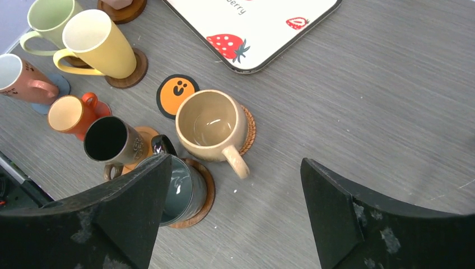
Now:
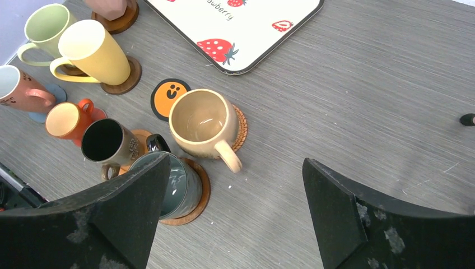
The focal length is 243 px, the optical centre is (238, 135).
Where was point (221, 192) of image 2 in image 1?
[226, 196]
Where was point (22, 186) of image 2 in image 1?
[24, 179]
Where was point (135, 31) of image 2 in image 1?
[142, 21]
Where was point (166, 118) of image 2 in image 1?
[172, 116]
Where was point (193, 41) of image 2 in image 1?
[202, 35]
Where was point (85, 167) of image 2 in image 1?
[88, 163]
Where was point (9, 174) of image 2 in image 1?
[11, 165]
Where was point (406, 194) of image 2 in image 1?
hidden
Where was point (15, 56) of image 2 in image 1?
[18, 44]
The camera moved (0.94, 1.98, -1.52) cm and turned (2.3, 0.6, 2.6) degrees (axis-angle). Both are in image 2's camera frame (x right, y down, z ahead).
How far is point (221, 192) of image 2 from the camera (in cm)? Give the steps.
Same point in image 1: (226, 196)
Lens distortion: small
Without the rotation = (226, 196) rotated by (-2.3, -0.6, -2.6) degrees = (226, 207)
Parallax in y = 207 - 192 = 15 px
Pixels from centre = 207 - 135 = 72 px
Depth = (focal length * move down - pixels from centre * move ahead) / parallax = (243 * 1.98 - 72 * (-1.52)) / 15 = (481.14 - (-109.44)) / 15 = 590.58 / 15 = 39.4 cm
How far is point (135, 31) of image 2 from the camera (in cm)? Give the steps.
Same point in image 1: (142, 21)
Lens distortion: small
Without the rotation = (142, 21) rotated by (-2.3, -0.6, -2.6) degrees = (136, 37)
Parallax in y = 37 - 31 = 6 px, too small to triangulate
Depth by eye ~ 53.0 cm
